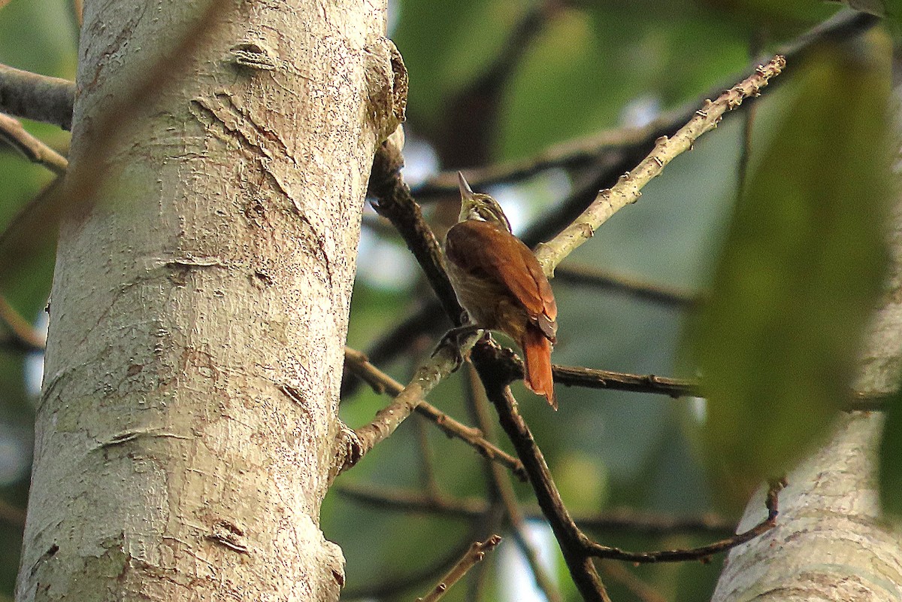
### I need the length of the bird near (502, 285).
0.131 m.

### How wide does the hand have to open to take the bird near (502, 285)?
0.045 m.

### Could you tell me the width of the diagonal branch near (651, 167)?
0.008 m.

### What's the distance to the diagonal branch near (651, 167) from the camera position?
0.659 m.

### From this vantage point, how far off is the bird near (502, 285)?
0.850 m.

